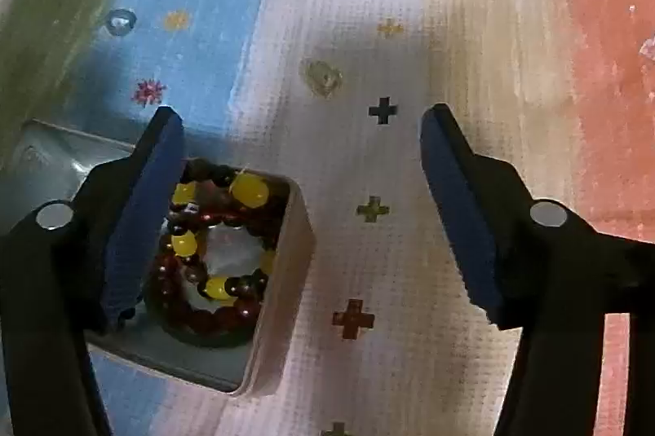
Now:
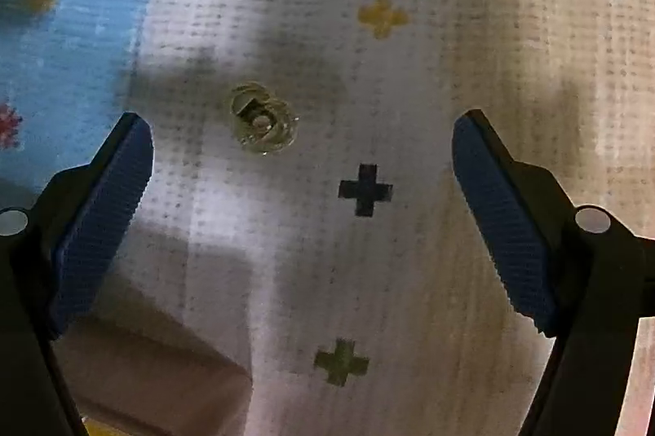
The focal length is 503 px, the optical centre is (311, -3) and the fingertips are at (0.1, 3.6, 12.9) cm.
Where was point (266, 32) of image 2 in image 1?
[325, 36]
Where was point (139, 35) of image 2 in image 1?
[250, 39]
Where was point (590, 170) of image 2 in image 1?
[511, 104]
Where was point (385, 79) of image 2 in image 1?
[392, 57]
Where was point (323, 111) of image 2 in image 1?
[358, 74]
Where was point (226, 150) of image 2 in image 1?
[303, 95]
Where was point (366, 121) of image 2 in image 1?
[382, 78]
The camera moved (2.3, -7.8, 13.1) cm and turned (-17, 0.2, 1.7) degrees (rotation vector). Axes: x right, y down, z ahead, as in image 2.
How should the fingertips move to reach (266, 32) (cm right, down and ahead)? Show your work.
In image 1: (325, 36)
Lens distortion: small
Without the rotation = (325, 36) rotated by (17, -0.2, -1.7) degrees = (322, -116)
Disparity in y = -116 − 32 = -148 px
Pixels from centre = -116 − (-3) = -113 px
Depth = (focal length × move down − pixels from centre × move ahead) / disparity = (503 × (-7.8) − (-113) × 13.1) / (-148) = (-3923.4 − (-1480.3)) / (-148) = -2443.1 / (-148) = 16.5 cm
Right of the camera = (x − centre x) × depth / focal length = (266 − 311) × 16.5 / 503 = -1.5 cm
Down from the camera = (y − centre y) × depth / focal length = (32 − (-3)) × 16.5 / 503 = 1.1 cm
From the fingertips = (right, down, depth) − fingertips = (-1.5, 1.1, 16.5) − (0.1, 3.6, 12.9) = (-1.6, -2.5, 3.6) cm
If I closed now, would that point be between the fingertips? no
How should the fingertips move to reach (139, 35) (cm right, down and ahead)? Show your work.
In image 1: (250, 39)
Lens distortion: small
Without the rotation = (250, 39) rotated by (17, -0.2, -1.7) degrees = (246, -110)
Disparity in y = -110 − 35 = -145 px
Pixels from centre = -110 − (-3) = -107 px
Depth = (focal length × move down − pixels from centre × move ahead) / disparity = (503 × (-7.8) − (-107) × 13.1) / (-145) = (-3923.4 − (-1401.7)) / (-145) = -2521.7 / (-145) = 17.4 cm
Right of the camera ≈ -6.2 cm
Down from the camera ≈ 1.4 cm
From the fingertips = (right, down, depth) − fingertips = (-6.2, 1.4, 17.4) − (0.1, 3.6, 12.9) = (-6.3, -2.2, 4.5) cm
If I closed now, would that point be between the fingertips? no
